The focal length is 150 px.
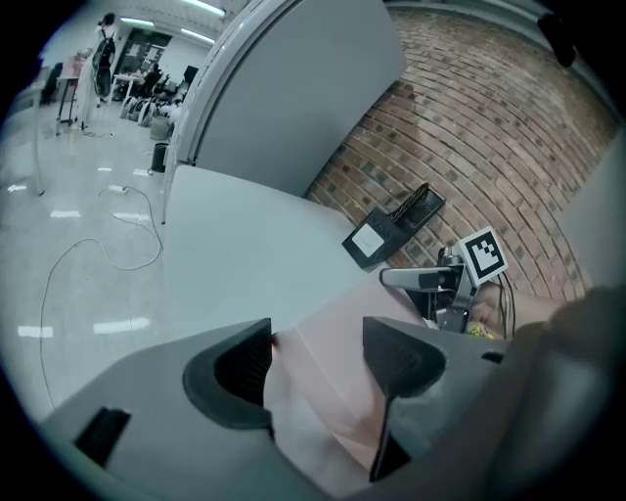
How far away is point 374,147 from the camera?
54.4 centimetres

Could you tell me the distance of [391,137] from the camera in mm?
492

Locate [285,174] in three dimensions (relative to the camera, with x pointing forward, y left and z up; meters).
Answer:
(0.556, 0.121, 0.298)

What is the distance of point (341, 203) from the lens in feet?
2.159

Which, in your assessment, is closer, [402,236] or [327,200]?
[402,236]

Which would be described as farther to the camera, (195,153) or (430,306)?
(195,153)

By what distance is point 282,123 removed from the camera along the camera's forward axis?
1.256ft

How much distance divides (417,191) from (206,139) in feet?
2.085

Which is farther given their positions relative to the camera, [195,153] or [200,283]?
[195,153]

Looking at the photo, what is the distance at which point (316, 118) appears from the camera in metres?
0.422

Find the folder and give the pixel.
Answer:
[337,324]

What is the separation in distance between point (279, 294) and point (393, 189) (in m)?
0.567

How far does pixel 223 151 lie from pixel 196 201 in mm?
304

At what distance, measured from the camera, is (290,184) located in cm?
61.5

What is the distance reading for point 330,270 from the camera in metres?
0.270

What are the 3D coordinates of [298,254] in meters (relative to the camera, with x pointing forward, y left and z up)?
(0.246, 0.027, -0.012)

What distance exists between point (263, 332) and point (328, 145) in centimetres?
67.4

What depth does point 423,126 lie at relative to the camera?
406 millimetres
